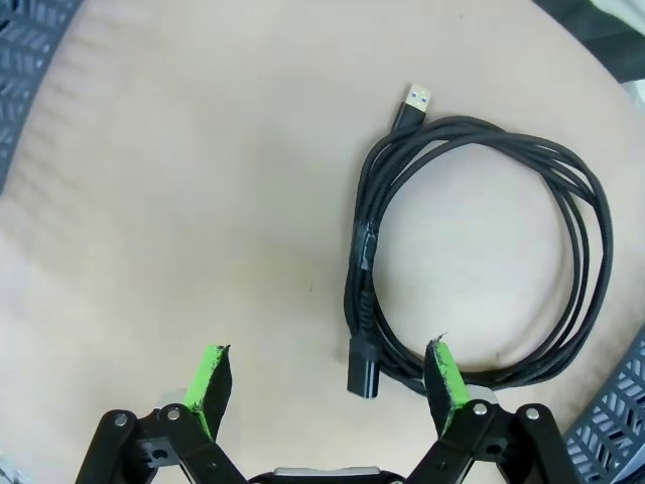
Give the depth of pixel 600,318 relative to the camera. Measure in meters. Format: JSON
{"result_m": 0.204}
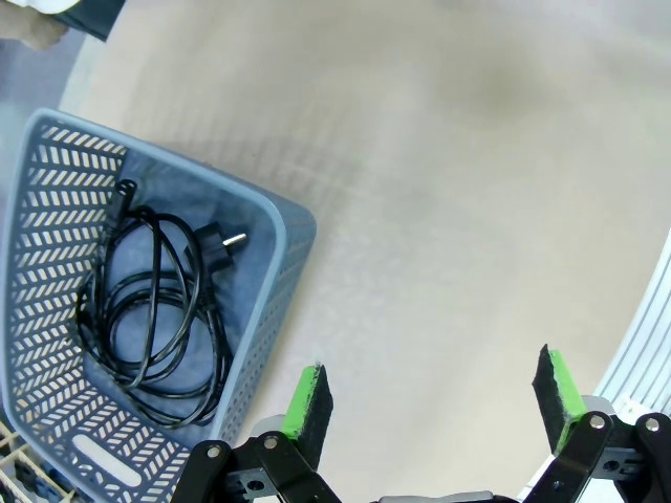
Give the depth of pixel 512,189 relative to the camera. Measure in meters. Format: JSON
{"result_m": 0.276}
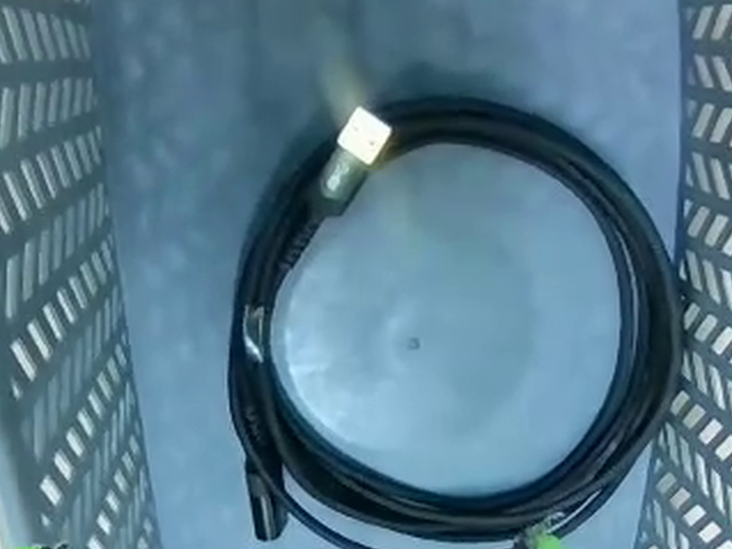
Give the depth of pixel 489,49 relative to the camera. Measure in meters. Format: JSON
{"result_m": 0.268}
